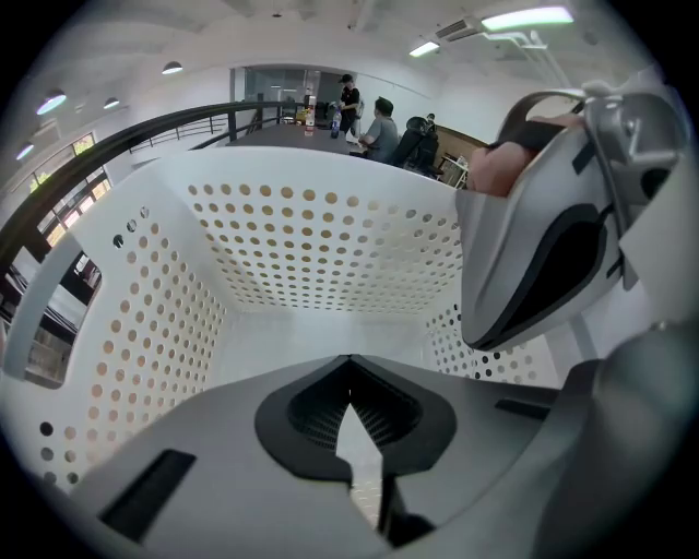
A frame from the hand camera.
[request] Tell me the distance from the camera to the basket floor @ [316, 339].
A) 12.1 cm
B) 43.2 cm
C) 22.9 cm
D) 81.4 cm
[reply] C
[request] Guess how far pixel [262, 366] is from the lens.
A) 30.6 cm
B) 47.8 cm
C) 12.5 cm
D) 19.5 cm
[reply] D
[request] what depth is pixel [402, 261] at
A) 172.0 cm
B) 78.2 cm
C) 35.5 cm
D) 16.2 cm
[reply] D
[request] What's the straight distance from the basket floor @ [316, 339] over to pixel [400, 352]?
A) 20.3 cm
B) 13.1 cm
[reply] B
